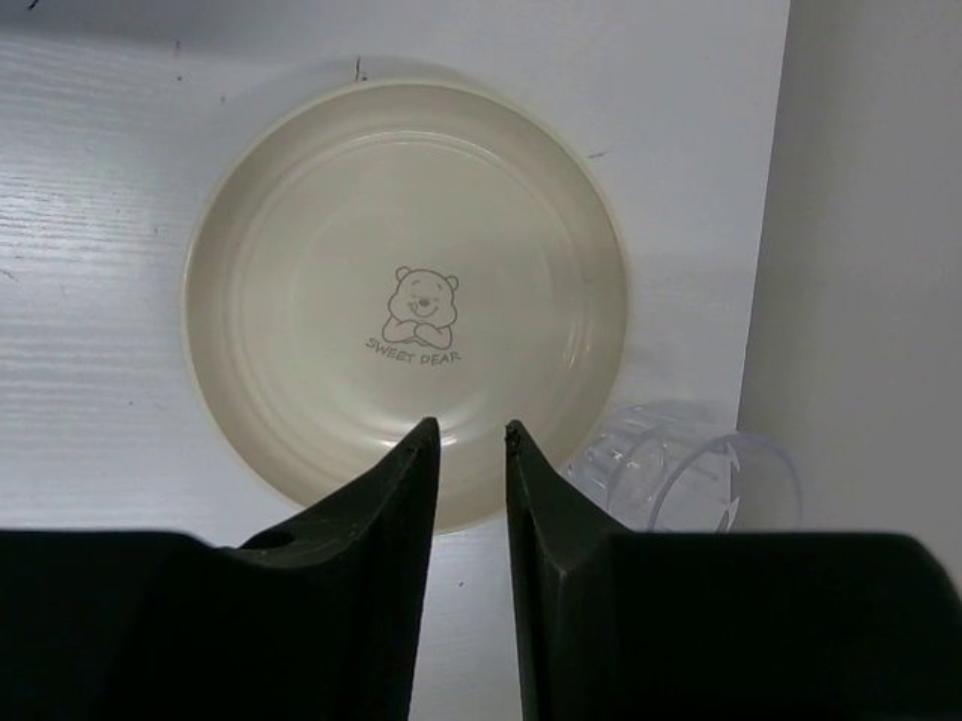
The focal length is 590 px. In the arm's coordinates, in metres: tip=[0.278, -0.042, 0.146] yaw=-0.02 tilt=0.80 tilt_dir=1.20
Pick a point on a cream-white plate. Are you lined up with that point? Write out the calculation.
Cream-white plate: pixel (406, 256)
Where the gripper would land if lowered straight down: (387, 360)
Gap right in the picture ≈ 0.010 m
Gap up in the picture ≈ 0.048 m
Picture right, in the arm's axes = (cos(yaw), sin(yaw)) = (cos(-0.02), sin(-0.02)) = (1.000, -0.020)
Picture up, in the arm's axes = (-sin(yaw), cos(yaw)) = (0.020, 1.000)
Move = gap right × picture right + gap up × picture up = 0.010 × (1.000, -0.020) + 0.048 × (0.020, 1.000) = (0.011, 0.048) m
New position = tip + move = (0.278, -0.042) + (0.011, 0.048) = (0.289, 0.006) m
Length of the move = √(0.011² + 0.048²) = 0.049 m
Lined up (within 0.02 m)? 0.049 ≥ 0.02, so no
